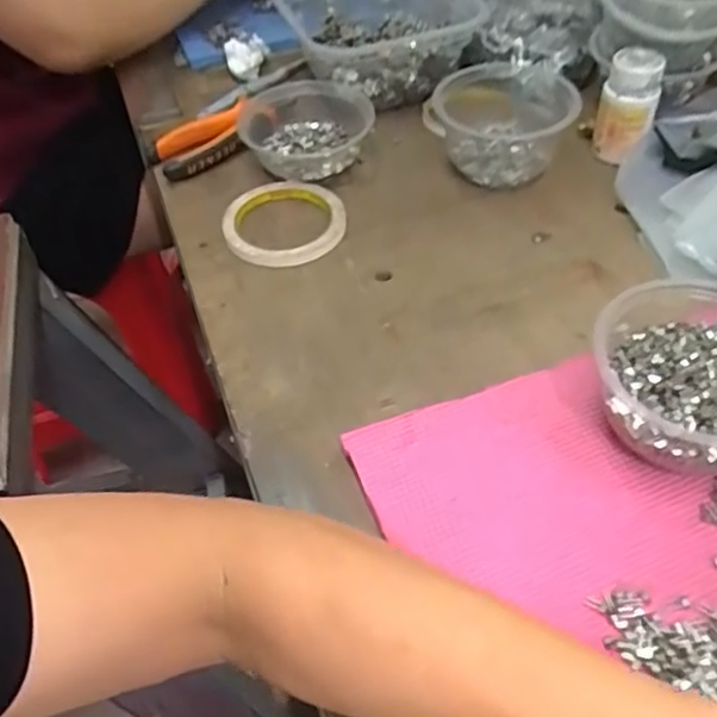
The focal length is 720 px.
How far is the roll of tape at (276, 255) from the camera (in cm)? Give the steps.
Edge pixels: (221, 224), (347, 224)
True span ≈ 10.2 cm
Span in the image = 347 - 221 = 126 px
Depth = focal length · true span / span in the image = 720 · 10.2 / 126 = 58.3 cm
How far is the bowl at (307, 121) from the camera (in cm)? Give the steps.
Edge pixels: (237, 123), (374, 123)
True span ≈ 12.3 cm
Span in the image = 374 - 237 = 137 px
Depth = focal length · true span / span in the image = 720 · 12.3 / 137 = 64.6 cm
